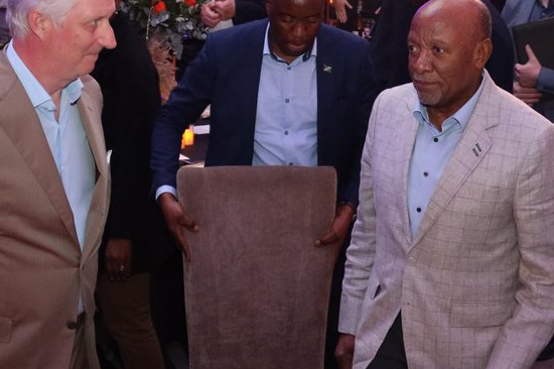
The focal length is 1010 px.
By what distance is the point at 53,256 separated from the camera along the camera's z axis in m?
2.66

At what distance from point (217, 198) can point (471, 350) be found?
3.03 ft

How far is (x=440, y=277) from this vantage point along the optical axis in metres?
2.92

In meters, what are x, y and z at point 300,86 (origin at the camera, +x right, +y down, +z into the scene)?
(0.08, -0.36, 3.75)

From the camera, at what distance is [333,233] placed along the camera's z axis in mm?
3314

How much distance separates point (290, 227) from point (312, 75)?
0.70m

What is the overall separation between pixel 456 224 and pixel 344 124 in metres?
0.97

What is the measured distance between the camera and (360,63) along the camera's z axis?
3769 mm

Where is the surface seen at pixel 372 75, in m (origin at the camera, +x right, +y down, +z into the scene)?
(0.35, -0.40, 3.79)

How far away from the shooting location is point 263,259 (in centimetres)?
331

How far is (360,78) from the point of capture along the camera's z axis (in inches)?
148

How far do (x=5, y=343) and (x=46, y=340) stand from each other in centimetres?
12

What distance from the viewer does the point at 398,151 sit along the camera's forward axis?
3.05m

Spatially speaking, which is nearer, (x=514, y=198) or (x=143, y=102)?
(x=514, y=198)

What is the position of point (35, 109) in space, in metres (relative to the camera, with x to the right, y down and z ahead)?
(-0.64, -0.20, 2.65)

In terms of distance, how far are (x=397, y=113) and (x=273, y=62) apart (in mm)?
797

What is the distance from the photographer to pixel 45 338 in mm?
2693

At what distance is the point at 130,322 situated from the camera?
3.57 m

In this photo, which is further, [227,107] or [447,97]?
[227,107]

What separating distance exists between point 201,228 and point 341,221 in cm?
46
